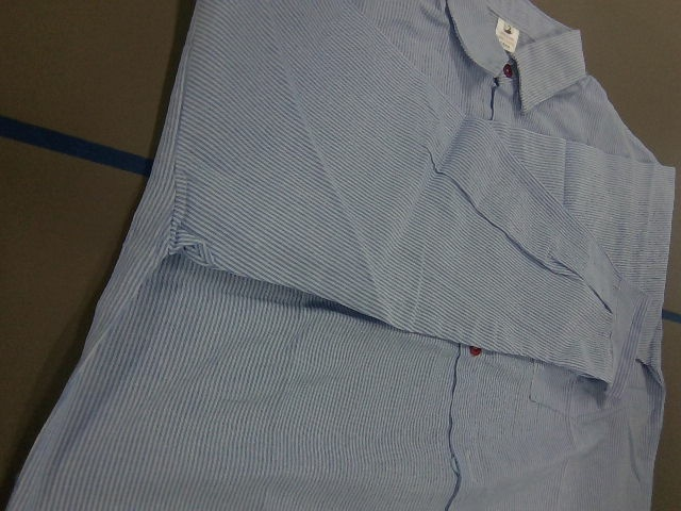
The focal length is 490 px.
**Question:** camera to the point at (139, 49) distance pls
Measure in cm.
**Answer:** about 27.3 centimetres

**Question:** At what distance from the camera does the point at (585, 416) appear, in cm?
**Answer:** about 44.5 centimetres

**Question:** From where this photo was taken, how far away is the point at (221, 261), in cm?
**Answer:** about 27.4 centimetres

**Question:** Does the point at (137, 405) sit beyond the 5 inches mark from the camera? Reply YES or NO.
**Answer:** YES

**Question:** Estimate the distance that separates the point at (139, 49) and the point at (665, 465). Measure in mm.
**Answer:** about 604 millimetres

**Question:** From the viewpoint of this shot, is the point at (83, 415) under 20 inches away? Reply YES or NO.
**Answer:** YES

